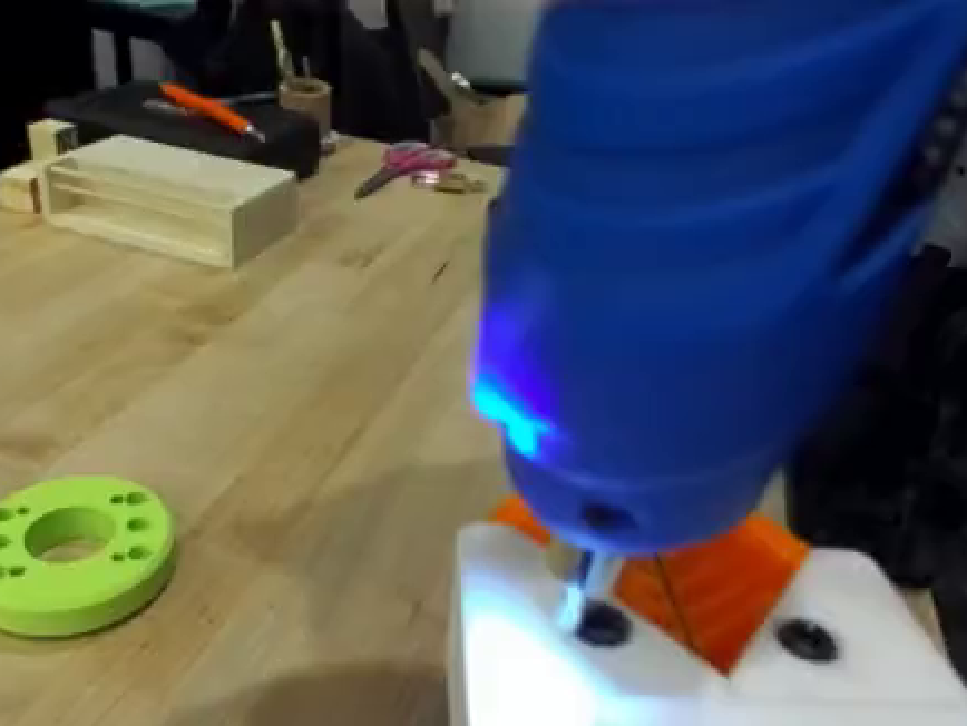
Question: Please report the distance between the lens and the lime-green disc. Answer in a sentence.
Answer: The lime-green disc sits 37 centimetres from the camera.

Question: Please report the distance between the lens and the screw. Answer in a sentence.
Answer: The screw sits 12 centimetres from the camera.

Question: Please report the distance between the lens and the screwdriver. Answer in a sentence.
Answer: The screwdriver sits 8 centimetres from the camera.

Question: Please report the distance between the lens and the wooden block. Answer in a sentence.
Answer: The wooden block sits 66 centimetres from the camera.

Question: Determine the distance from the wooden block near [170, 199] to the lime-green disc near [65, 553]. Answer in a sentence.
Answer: The wooden block and the lime-green disc are 38 centimetres apart.

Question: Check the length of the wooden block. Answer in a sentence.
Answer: At its longest, the wooden block measures roughly 22 centimetres.

